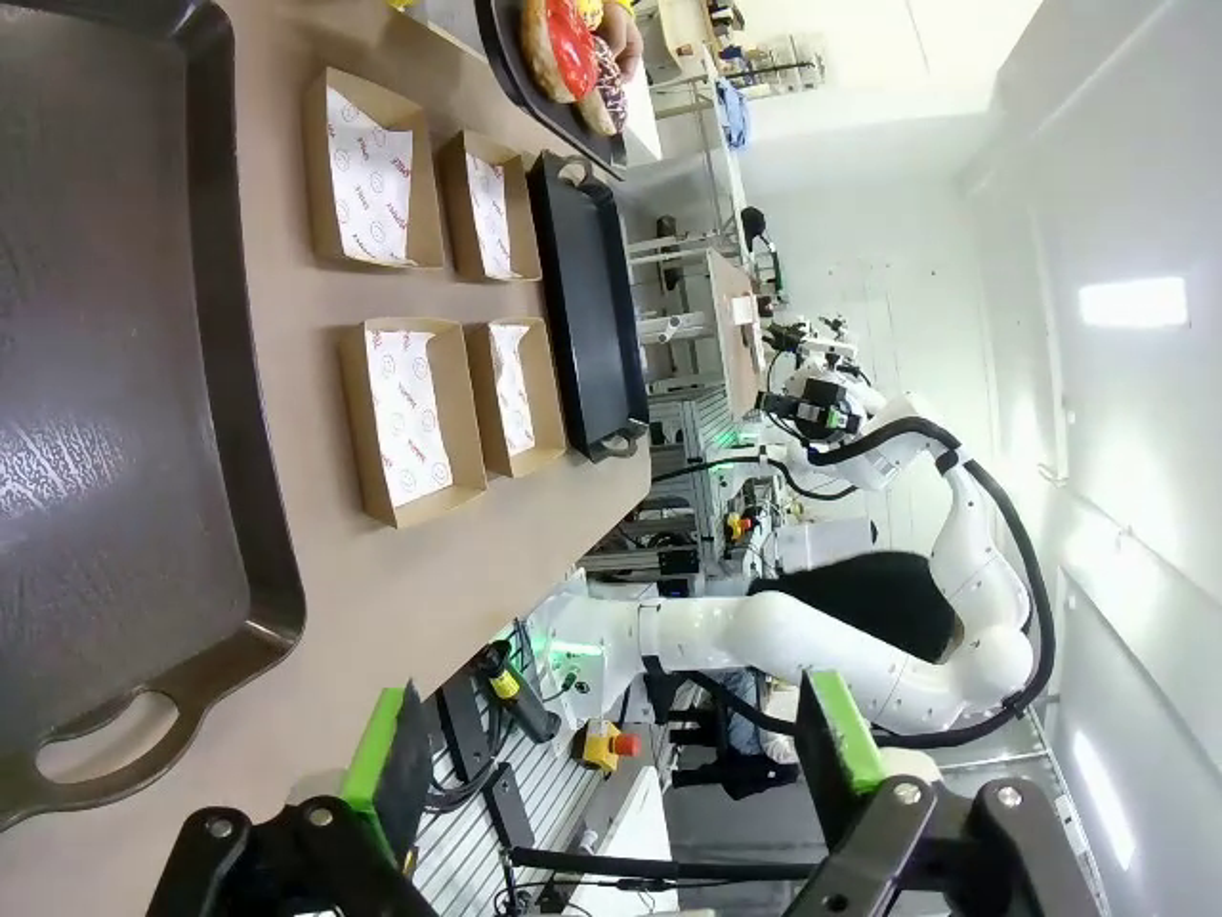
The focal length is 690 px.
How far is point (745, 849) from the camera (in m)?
3.170
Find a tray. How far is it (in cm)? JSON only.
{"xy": [587, 287], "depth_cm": 92.6}
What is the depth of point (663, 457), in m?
2.465
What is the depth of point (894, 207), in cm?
407.9
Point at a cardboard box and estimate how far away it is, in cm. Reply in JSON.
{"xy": [447, 348], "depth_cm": 55.1}
